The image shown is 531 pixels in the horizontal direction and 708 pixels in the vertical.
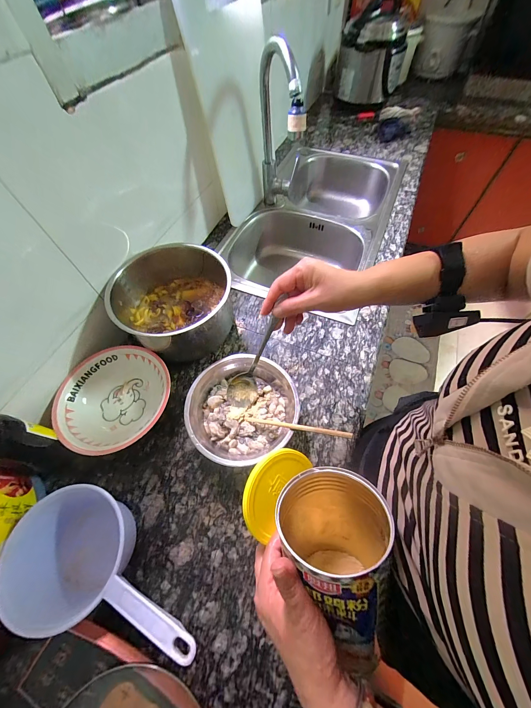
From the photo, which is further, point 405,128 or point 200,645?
point 405,128

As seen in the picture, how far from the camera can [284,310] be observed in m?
0.31

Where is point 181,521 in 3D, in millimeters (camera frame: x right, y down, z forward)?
(-136, 270, 421)

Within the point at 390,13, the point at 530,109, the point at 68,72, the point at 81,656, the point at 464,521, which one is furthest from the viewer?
the point at 530,109

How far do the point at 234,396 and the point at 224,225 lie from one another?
620 mm

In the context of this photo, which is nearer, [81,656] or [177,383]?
[81,656]

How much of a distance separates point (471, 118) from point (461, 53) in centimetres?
27.3

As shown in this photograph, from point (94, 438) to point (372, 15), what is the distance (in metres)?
1.38

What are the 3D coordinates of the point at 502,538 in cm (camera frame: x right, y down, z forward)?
(12.1, 9.5, 13.4)

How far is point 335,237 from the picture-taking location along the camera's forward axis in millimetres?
814

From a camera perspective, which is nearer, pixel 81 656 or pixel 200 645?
pixel 81 656

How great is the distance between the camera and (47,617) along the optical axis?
0.31 meters

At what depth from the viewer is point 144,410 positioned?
1.644 feet

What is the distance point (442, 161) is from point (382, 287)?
137.8 centimetres

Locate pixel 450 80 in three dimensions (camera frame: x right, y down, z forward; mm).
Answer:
(764, -1129, 1076)

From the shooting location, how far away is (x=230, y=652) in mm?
346

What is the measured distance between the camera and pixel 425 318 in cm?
32.1

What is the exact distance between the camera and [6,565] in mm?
320

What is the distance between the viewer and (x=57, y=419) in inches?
17.45

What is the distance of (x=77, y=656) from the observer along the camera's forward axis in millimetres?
304

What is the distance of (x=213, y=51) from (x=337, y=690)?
1.10 m

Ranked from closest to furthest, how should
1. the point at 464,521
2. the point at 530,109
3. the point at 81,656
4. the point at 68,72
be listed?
the point at 464,521, the point at 81,656, the point at 68,72, the point at 530,109

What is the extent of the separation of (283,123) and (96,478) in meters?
1.21
